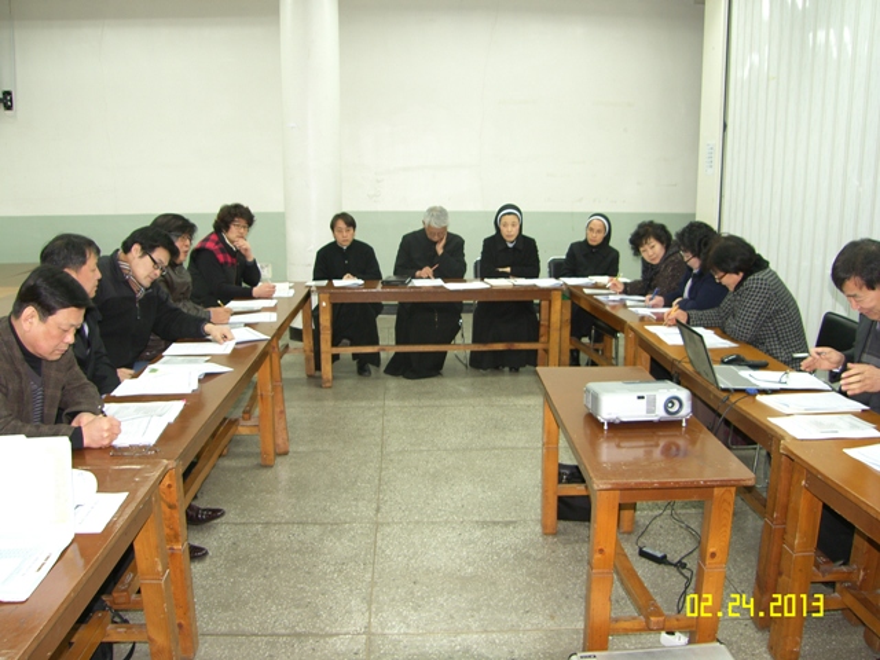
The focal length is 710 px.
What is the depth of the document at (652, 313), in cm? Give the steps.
Edge pixels: (631, 310), (668, 310)
Real span ≈ 22.8 cm
Span in pixels = 668 - 631 = 37 px
Depth = focal length × real span / span in pixels = 710 × 22.8 / 37 = 437.5 cm
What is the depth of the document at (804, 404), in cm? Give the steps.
Edge pixels: (755, 397), (866, 408)
Real span ≈ 41.0 cm
Span in pixels = √((866 - 755)² + (408 - 397)²) = 112 px
Depth = focal length × real span / span in pixels = 710 × 41.0 / 112 = 259.9 cm
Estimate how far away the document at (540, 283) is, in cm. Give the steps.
Edge pixels: (512, 282), (562, 282)
Real span ≈ 38.1 cm
Span in pixels = 562 - 512 = 50 px
Depth = focal length × real span / span in pixels = 710 × 38.1 / 50 = 541.0 cm
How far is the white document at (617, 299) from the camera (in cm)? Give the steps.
Edge pixels: (595, 297), (645, 301)
Real span ≈ 33.5 cm
Span in pixels = √((645 - 595)² + (301 - 297)²) = 50 px
Depth = focal length × real span / span in pixels = 710 × 33.5 / 50 = 475.7 cm
